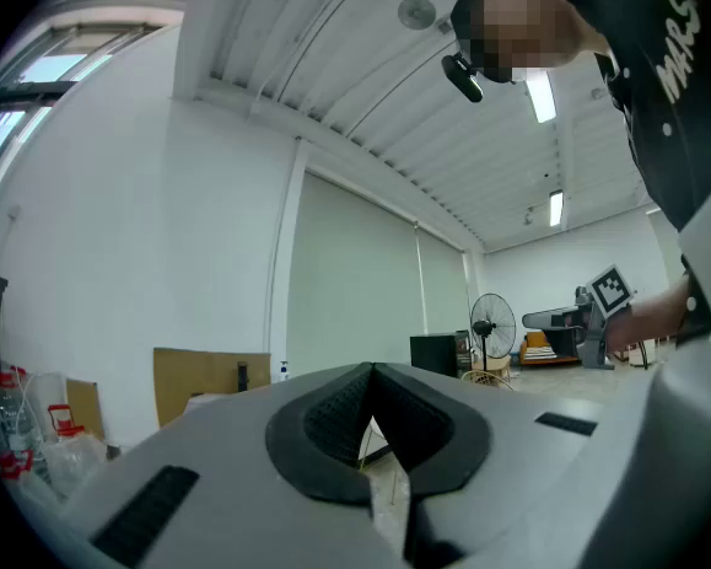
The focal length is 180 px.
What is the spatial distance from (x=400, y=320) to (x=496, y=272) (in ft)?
11.06

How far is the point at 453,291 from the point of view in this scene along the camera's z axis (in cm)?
304.2

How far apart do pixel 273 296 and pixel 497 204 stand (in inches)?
137.63

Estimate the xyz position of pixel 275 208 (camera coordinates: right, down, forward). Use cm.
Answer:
(-56.5, -52.4, 118.7)

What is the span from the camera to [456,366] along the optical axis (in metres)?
1.20

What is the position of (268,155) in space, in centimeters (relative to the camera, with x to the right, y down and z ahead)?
(-69.7, -98.6, 118.5)

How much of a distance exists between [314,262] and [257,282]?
0.54 metres

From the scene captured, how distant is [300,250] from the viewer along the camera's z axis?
4.730 feet

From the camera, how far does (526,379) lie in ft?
7.37

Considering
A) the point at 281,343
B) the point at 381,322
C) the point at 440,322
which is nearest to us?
the point at 281,343

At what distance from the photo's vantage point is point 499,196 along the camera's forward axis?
87.88 inches

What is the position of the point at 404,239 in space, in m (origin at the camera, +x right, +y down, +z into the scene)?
(0.655, -0.608, 2.364)

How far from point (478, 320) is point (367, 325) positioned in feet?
4.71

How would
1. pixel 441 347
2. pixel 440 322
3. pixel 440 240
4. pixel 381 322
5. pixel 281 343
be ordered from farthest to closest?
pixel 440 240 > pixel 440 322 > pixel 381 322 > pixel 441 347 > pixel 281 343

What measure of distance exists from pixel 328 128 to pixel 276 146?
1.921 feet

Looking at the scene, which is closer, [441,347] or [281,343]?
[281,343]

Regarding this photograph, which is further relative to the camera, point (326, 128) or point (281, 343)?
point (326, 128)

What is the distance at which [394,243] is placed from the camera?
2212 mm

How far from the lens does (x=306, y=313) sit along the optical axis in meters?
1.39

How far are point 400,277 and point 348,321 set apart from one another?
0.92 metres

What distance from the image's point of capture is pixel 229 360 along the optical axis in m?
0.85

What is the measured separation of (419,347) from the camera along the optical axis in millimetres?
1473

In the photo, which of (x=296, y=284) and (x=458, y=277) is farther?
(x=458, y=277)
